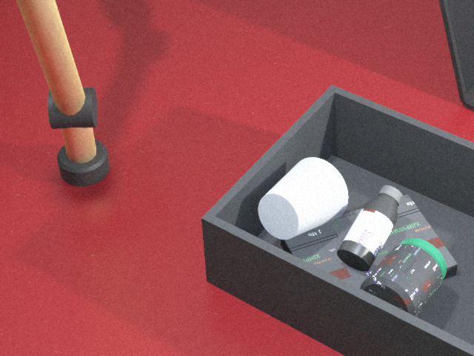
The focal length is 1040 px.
### What depth does the camera see the bottle at (370,230) at?
129 centimeters

### Report the depth value at point (472,164).
134 centimeters

### How much distance separates the camera from the jar at (407,276)?
120 centimeters

